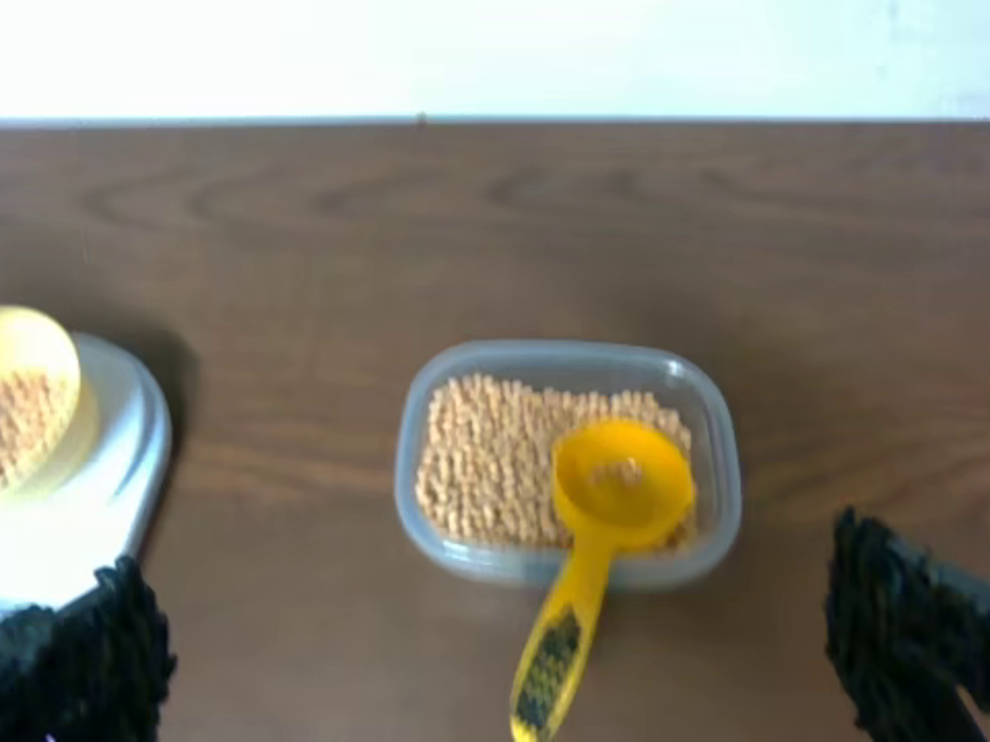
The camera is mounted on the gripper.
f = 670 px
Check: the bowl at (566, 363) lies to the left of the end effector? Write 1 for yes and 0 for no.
0
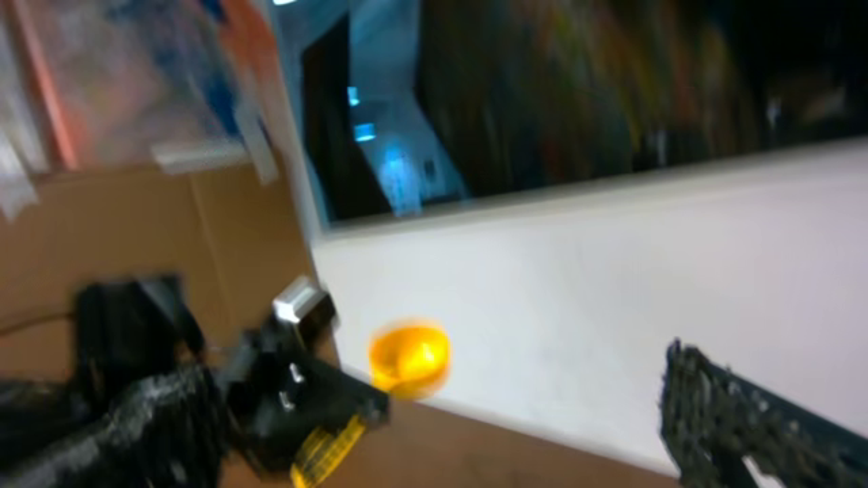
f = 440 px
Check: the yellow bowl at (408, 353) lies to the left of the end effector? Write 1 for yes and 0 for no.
1
